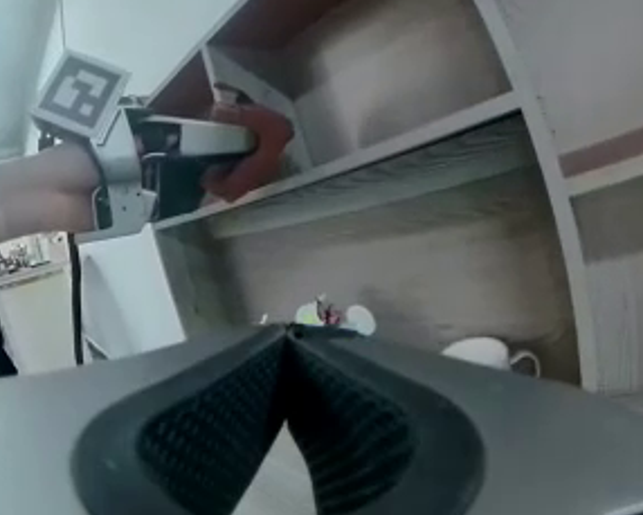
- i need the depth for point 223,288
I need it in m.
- 0.718 meters.
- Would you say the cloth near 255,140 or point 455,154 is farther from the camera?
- Point 455,154.
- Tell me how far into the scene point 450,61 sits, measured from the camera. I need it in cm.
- 31.7 centimeters.
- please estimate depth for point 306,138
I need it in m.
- 0.476 meters.
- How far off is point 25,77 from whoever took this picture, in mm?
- 2136 millimeters.
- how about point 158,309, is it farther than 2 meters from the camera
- No.
